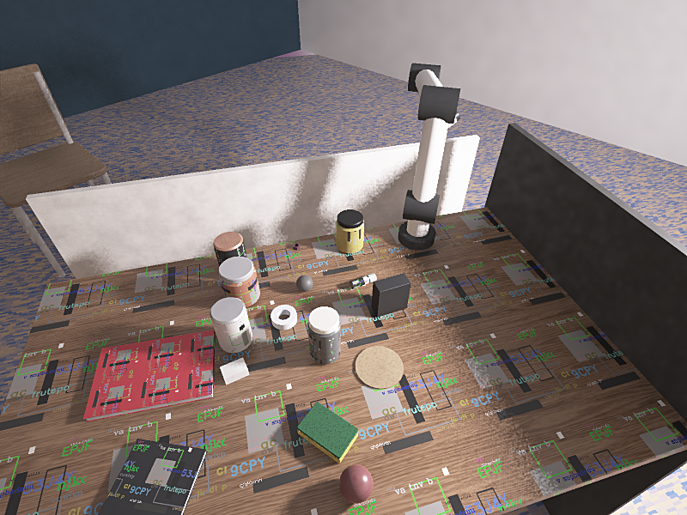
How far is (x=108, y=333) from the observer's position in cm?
93.2

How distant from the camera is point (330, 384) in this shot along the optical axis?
838 mm

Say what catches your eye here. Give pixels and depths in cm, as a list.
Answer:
- battery (362, 281): 103.2 cm
- sponge (328, 432): 73.9 cm
- jar (324, 335): 80.1 cm

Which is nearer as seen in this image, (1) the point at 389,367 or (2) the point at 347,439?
(2) the point at 347,439

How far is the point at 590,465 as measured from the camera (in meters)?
0.722

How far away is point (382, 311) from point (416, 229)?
0.284m

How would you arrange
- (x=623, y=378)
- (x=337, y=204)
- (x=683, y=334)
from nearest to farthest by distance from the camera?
(x=683, y=334) → (x=623, y=378) → (x=337, y=204)

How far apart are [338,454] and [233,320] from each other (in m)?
0.328

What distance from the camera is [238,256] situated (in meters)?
1.010

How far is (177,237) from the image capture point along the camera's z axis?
1243 mm

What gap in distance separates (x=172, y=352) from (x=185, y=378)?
0.264 ft

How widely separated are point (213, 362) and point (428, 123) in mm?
744

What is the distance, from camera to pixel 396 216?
1.434 m

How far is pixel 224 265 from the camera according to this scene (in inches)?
37.46

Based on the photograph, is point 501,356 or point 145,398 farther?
point 501,356

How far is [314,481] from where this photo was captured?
0.700 metres

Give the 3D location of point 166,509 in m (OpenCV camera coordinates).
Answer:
(-0.290, 0.412, 0.659)

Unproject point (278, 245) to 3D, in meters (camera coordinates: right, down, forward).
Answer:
(-0.187, -0.033, 1.161)
